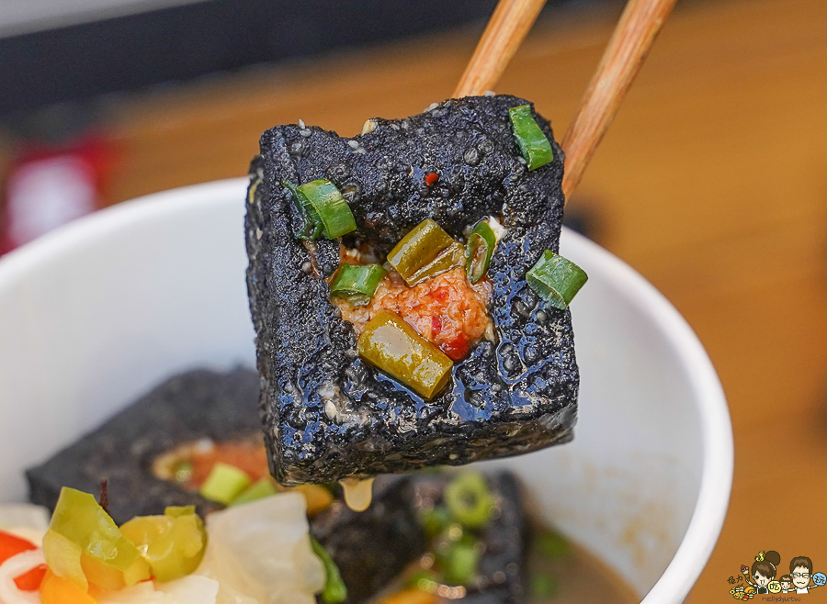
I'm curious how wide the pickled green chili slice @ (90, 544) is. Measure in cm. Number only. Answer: 1.1
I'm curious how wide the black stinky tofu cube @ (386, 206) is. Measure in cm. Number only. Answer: 4.5
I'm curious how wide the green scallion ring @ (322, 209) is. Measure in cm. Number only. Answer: 0.9
